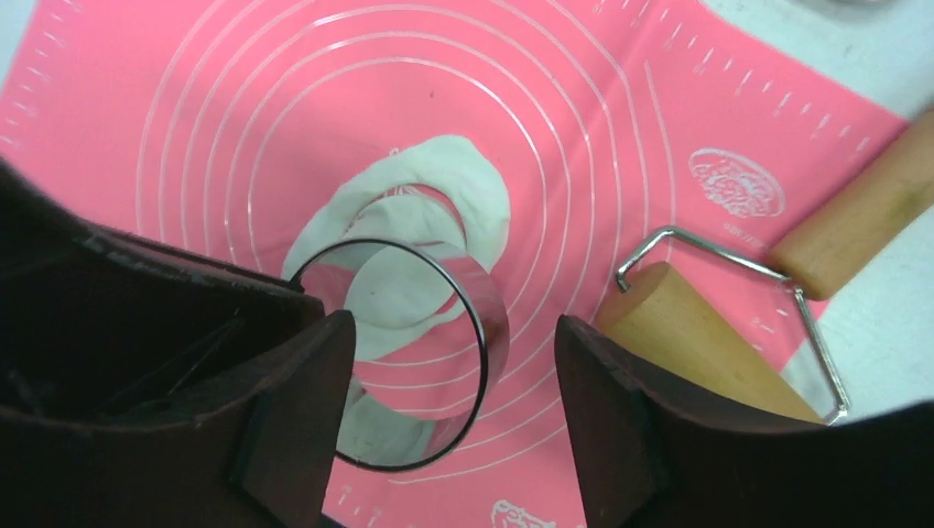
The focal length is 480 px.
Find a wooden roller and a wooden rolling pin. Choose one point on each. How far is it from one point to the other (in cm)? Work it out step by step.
Wooden roller: pixel (828, 248), depth ≈ 18.8 cm
Wooden rolling pin: pixel (660, 319), depth ≈ 18.3 cm
Gap in the image plane ≈ 7.5 cm
Depth gap = 18.8 - 18.3 = 0.5 cm
Distance = sqrt(gap in the image plane^2 + depth gap^2) = sqrt(7.5^2 + 0.5^2) = 7.5 cm
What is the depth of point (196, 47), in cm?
22.9
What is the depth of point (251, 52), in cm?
22.7
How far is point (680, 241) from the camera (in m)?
0.219
